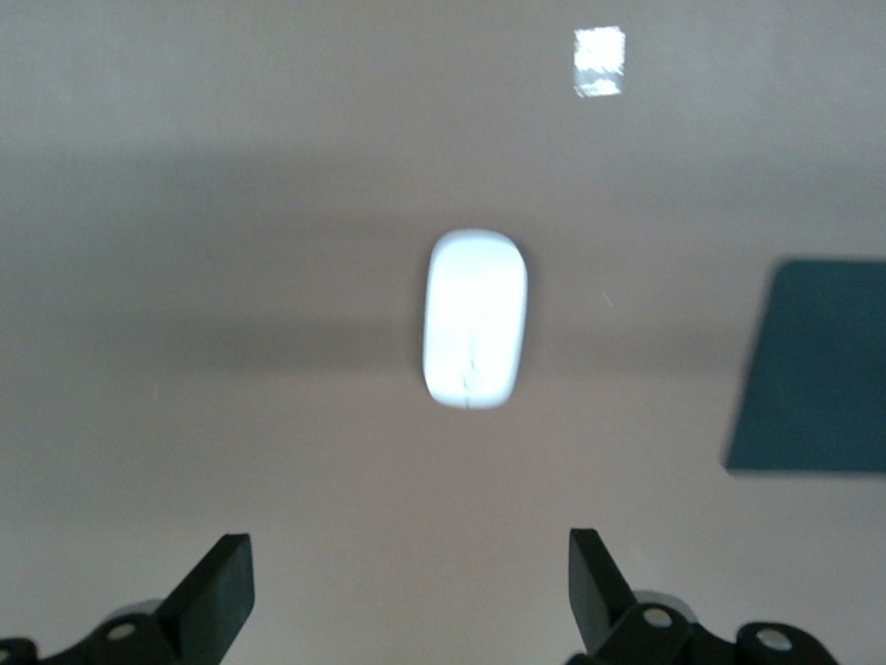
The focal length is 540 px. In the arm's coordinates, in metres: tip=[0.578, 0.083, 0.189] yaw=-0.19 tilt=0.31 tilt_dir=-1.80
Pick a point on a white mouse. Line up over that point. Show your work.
White mouse: at (475, 305)
Going straight down, the gripper lands at: (433, 322)
Offset right in the picture ≈ 0.025 m
Offset up in the picture ≈ 0.011 m
Picture right, in the arm's axes = (cos(yaw), sin(yaw)) = (cos(-0.19), sin(-0.19)) = (0.982, -0.189)
Picture up, in the arm's axes = (-sin(yaw), cos(yaw)) = (0.189, 0.982)
Move = offset right · picture right + offset up · picture up = 0.025 · (0.982, -0.189) + 0.011 · (0.189, 0.982) = (0.027, 0.006) m
Goal = tip + move = (0.578, 0.083) + (0.027, 0.006) = (0.605, 0.089) m
Length of the move = √(0.027² + 0.006²) = 0.028 m
Lined up to begin with (within 0.02 m)? 0.028 ≥ 0.02, so no
